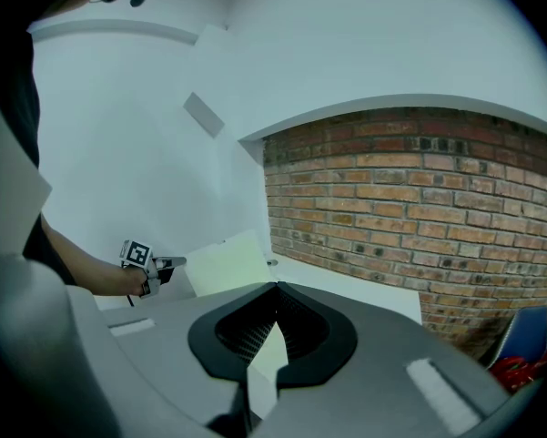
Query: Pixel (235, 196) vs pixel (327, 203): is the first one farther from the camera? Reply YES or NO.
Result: YES
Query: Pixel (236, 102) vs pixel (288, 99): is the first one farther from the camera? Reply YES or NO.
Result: YES
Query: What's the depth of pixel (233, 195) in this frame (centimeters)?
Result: 67.8 centimetres
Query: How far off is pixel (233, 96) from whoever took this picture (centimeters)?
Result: 53.0 centimetres
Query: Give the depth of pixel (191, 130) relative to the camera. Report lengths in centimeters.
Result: 57.6 centimetres
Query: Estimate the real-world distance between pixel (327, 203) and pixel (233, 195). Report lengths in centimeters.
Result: 45.6 centimetres
